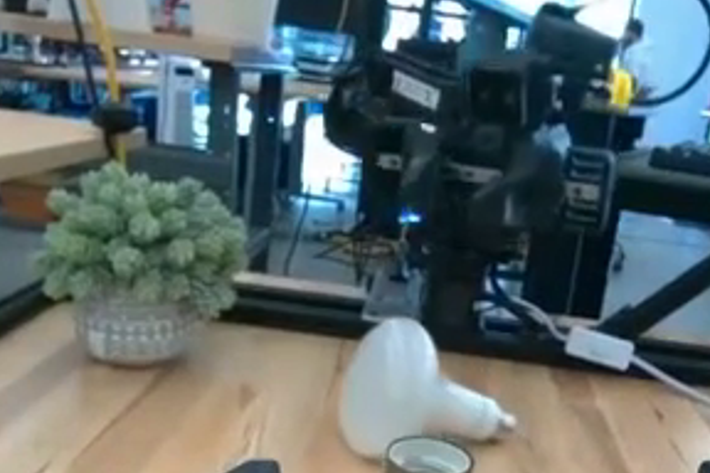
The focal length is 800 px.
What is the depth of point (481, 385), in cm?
68.9
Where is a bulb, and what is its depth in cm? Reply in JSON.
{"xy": [403, 400], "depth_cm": 52.5}
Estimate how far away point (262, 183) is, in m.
2.558
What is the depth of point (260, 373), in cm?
64.3
